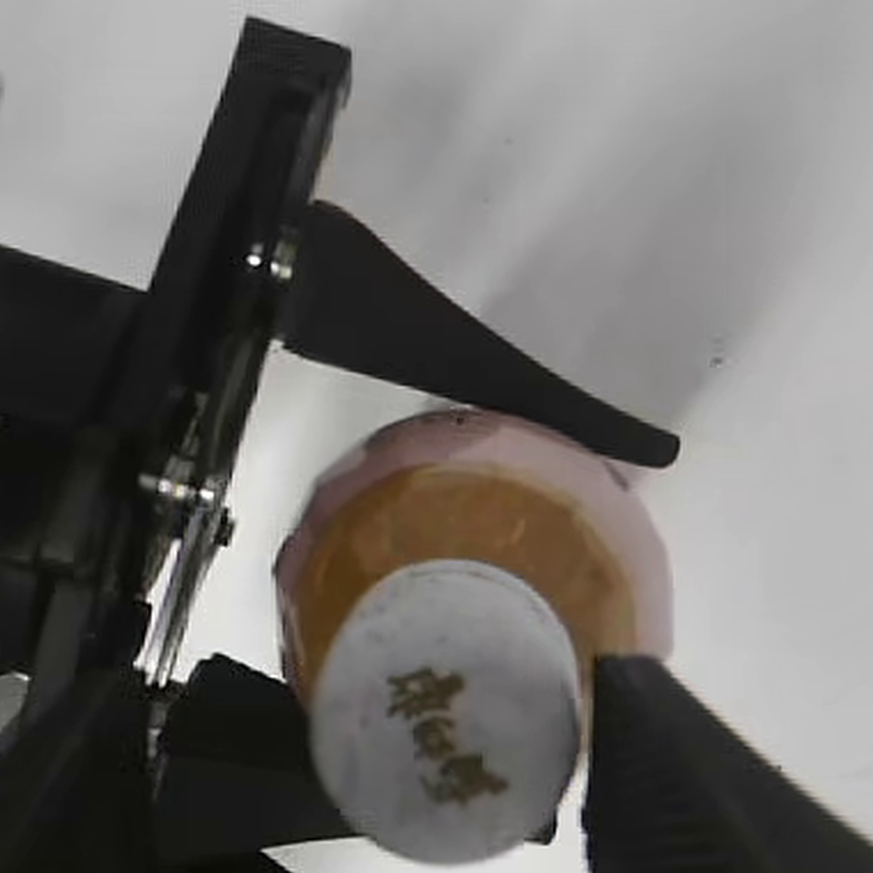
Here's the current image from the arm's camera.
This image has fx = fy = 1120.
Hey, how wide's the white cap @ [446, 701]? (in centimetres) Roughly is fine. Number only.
3

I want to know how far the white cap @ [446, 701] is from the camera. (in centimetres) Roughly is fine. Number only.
12

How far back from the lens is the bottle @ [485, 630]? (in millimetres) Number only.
119

